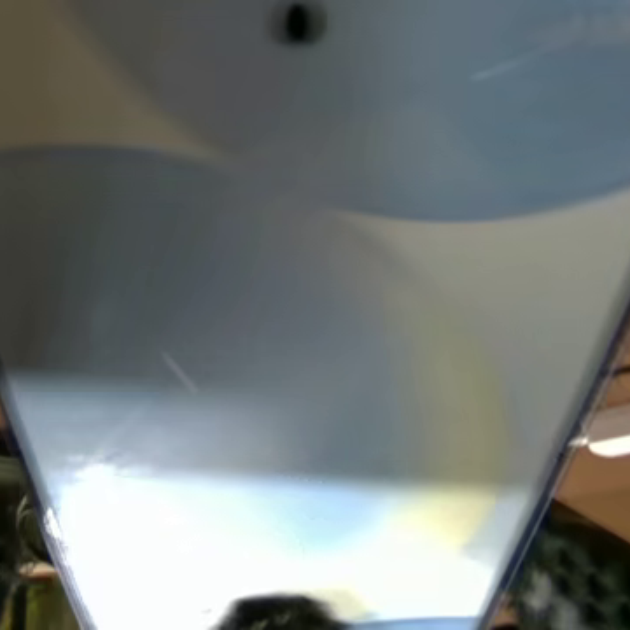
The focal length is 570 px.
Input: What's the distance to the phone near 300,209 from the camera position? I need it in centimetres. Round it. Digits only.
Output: 6
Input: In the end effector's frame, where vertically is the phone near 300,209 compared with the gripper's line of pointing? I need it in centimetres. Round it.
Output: 6 up
